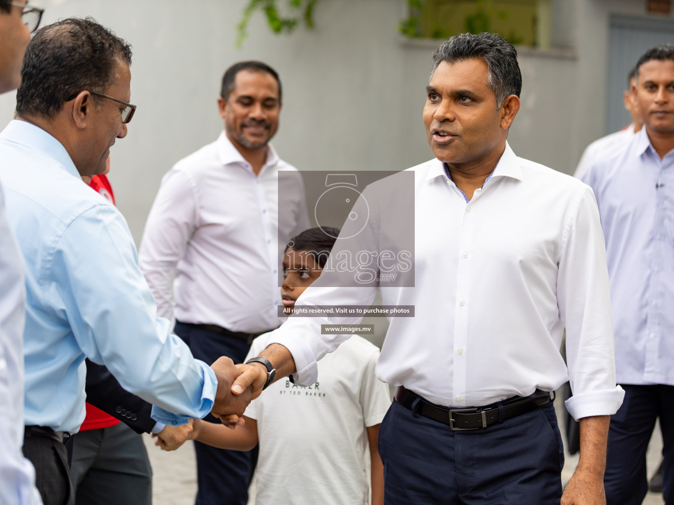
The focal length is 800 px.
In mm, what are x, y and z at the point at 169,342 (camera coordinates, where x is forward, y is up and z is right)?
(2156, -241, -451)

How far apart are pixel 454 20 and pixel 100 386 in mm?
8271

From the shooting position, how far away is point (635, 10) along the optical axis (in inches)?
362

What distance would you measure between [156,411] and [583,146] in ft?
25.5

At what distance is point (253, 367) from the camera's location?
8.26 ft

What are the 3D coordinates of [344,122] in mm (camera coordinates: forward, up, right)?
(8281, 1347, 82)

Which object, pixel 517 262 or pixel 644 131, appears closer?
pixel 517 262

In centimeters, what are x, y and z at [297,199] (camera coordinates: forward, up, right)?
(457, 30, -22)

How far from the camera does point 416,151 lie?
8.59 metres

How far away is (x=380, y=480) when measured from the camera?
2.87 meters

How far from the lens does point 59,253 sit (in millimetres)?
1981

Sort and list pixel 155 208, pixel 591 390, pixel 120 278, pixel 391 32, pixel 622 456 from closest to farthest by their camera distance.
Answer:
pixel 120 278 < pixel 591 390 < pixel 622 456 < pixel 155 208 < pixel 391 32

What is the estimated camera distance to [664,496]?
3.63 m

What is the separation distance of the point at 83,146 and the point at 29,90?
203mm

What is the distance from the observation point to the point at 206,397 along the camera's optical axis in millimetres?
2288

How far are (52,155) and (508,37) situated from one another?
7.91 m

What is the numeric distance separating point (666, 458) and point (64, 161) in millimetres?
2924

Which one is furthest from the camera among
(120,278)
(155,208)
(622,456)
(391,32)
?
(391,32)

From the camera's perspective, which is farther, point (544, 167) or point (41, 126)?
point (544, 167)

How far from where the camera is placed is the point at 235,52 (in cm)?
778

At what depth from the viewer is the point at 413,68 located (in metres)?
8.48

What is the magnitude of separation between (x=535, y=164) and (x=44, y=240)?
1.51 metres

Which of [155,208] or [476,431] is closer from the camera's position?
[476,431]
